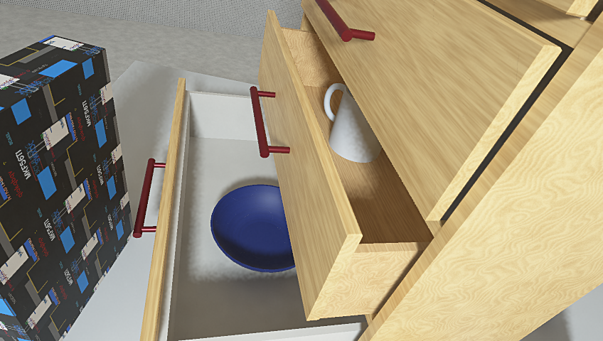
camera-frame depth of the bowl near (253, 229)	55.5 centimeters
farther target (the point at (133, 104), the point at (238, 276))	the point at (133, 104)
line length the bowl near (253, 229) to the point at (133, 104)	44.1 centimeters
